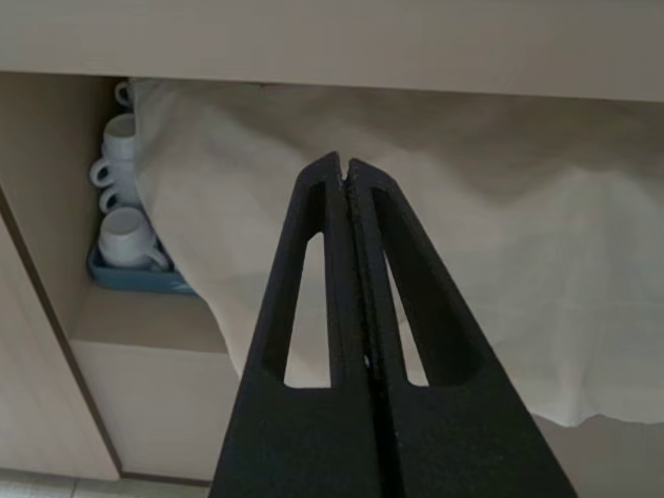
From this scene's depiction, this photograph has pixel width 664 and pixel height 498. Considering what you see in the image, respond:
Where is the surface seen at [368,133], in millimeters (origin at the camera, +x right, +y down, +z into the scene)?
(40, -129, 759)

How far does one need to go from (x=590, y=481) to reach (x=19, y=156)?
836 mm

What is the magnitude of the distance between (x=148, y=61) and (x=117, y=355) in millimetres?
437

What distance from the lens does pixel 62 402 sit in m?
0.90

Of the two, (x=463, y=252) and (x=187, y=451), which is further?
(x=187, y=451)

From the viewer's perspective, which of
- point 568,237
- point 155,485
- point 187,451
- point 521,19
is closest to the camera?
point 521,19

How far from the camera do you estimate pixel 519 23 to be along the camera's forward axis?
0.47m

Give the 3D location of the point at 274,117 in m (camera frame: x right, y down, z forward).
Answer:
(-0.069, -0.156, 0.801)

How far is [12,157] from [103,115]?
0.815 feet

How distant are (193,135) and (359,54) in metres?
0.34

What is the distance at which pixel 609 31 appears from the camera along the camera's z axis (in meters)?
0.47

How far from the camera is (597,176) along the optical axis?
0.72 metres

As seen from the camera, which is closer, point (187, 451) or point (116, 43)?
point (116, 43)

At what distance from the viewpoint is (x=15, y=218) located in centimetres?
66.0

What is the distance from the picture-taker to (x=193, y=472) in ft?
3.47

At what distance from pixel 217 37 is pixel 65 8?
0.11 m

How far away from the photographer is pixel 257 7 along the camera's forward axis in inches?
18.63

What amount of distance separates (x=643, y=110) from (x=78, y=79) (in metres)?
0.65

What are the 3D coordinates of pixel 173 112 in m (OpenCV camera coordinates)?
(-0.189, -0.163, 0.797)

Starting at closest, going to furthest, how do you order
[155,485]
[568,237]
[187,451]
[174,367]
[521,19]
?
[521,19], [568,237], [174,367], [187,451], [155,485]

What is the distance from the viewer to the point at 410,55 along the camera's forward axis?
1.633 feet

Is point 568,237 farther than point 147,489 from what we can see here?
No

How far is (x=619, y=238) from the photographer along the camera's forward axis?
2.440 feet
